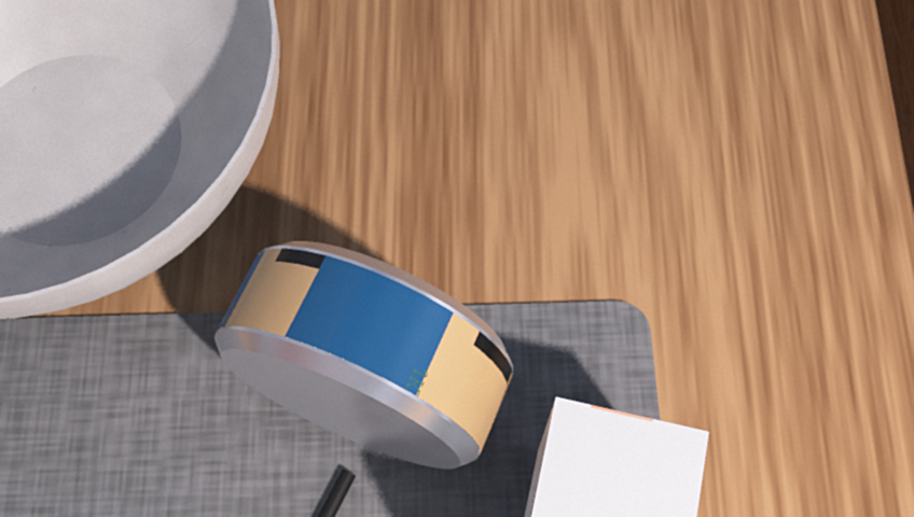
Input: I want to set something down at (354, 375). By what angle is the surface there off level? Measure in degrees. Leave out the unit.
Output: 45
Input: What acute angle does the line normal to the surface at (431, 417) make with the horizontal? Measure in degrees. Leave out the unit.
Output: 30
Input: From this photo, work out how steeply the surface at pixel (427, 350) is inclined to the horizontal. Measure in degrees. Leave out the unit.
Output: 30
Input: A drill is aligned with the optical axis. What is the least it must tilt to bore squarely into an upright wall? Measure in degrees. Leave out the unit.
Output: 68
